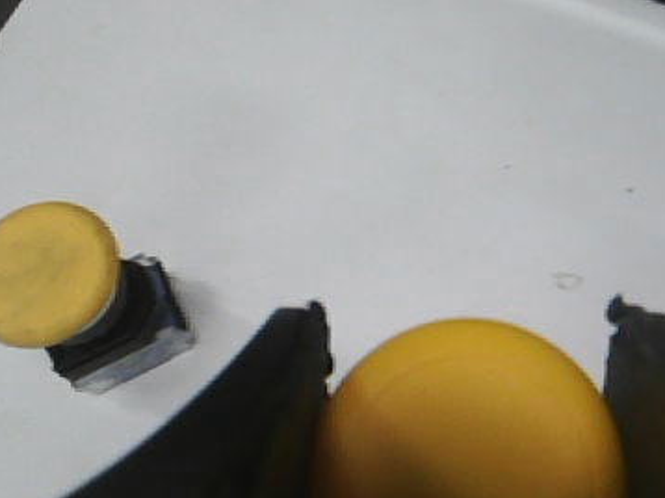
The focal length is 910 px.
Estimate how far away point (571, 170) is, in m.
0.32
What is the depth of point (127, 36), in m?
0.34
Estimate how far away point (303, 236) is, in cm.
31.2
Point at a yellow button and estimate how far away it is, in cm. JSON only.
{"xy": [45, 268], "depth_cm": 23.0}
